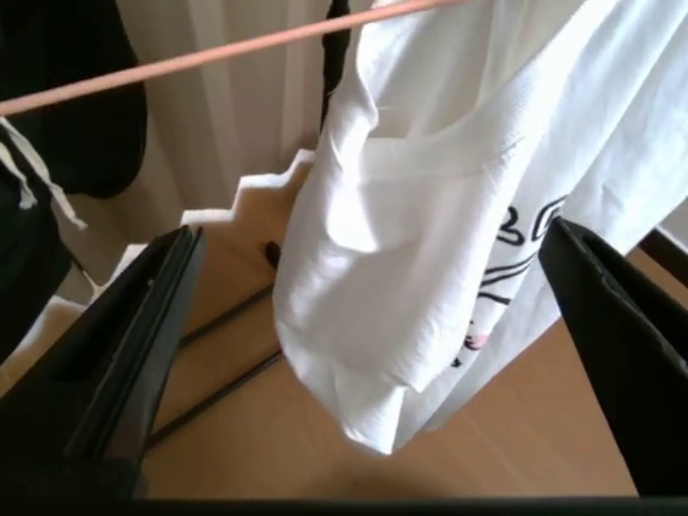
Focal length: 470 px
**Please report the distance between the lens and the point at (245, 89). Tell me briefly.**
I'd estimate 106.3cm.

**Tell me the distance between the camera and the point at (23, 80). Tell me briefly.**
Estimated at 37.8cm.

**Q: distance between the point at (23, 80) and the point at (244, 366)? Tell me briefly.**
I'd say 87.7cm.

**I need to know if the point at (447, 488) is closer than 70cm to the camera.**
nope

